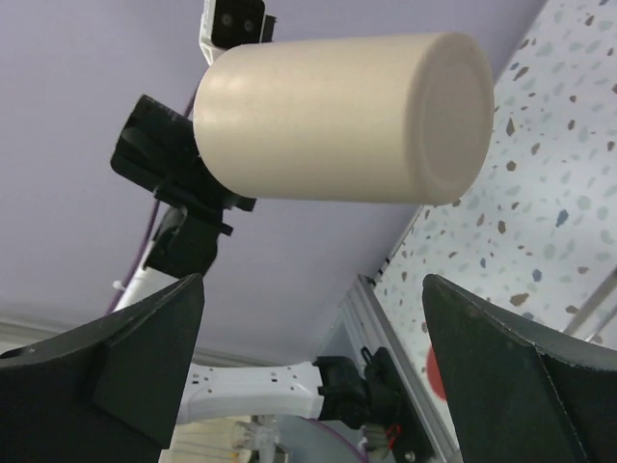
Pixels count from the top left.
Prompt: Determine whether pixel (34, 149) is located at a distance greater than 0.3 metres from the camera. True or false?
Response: True.

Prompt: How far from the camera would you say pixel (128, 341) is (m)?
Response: Close to 0.090 metres.

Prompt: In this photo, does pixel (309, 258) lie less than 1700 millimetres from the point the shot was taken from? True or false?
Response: True.

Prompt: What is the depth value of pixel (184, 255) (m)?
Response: Around 0.373 metres.

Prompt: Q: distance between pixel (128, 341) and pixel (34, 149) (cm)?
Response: I'd say 65.6 centimetres.

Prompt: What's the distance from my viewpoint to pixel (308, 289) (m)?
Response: Looks like 0.825 metres.

